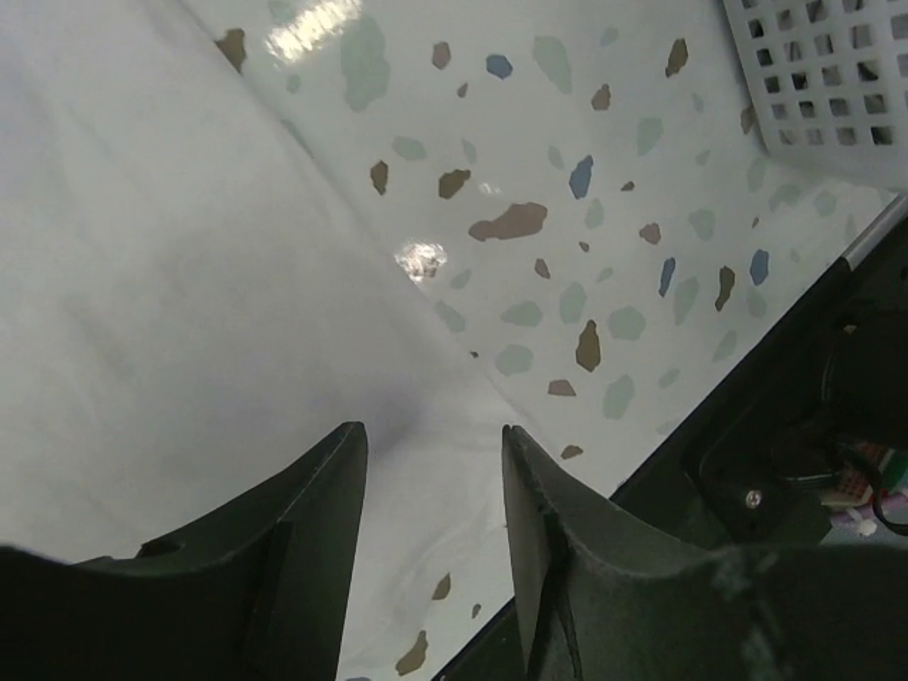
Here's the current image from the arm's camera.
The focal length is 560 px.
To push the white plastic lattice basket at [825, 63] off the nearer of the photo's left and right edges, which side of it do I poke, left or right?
Left
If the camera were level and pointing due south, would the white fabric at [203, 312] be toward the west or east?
East
